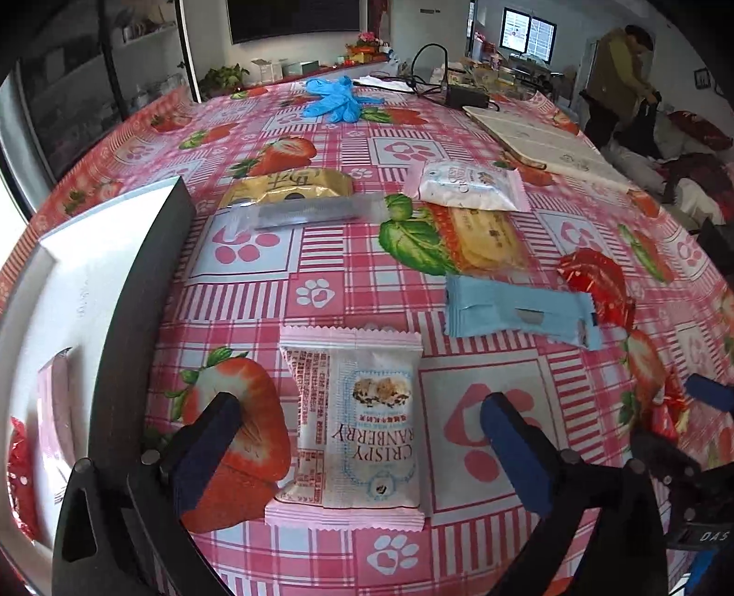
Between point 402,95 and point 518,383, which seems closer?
point 518,383

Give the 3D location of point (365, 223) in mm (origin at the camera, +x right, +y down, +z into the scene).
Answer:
(-1, -47, 177)

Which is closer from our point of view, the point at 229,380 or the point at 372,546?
the point at 372,546

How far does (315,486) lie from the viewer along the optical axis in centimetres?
7.5

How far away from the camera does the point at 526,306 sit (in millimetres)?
125

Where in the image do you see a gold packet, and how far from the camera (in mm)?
[292, 188], 178 mm

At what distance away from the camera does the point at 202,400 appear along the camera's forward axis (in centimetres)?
10.7

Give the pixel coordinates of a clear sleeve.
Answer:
[311, 214]

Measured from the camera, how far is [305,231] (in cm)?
17.2

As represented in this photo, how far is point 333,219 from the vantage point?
0.167m

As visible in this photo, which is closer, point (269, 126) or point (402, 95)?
point (269, 126)

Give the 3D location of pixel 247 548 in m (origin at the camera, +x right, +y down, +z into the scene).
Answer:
(-0.046, 0.096, 0.070)

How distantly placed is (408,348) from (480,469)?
6.0cm

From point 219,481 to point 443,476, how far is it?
0.090 m

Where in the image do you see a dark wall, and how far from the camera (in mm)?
(148, 286), 118 mm

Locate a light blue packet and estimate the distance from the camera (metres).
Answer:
[520,314], 0.123 metres

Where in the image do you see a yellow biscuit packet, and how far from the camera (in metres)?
[487, 239], 0.152 metres

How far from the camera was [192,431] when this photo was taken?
0.234ft

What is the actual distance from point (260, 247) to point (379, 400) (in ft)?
0.388

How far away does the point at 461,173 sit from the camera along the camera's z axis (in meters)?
0.161

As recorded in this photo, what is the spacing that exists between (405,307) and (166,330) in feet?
0.424

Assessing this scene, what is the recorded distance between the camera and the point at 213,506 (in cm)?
7.9

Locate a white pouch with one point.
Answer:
[469, 186]
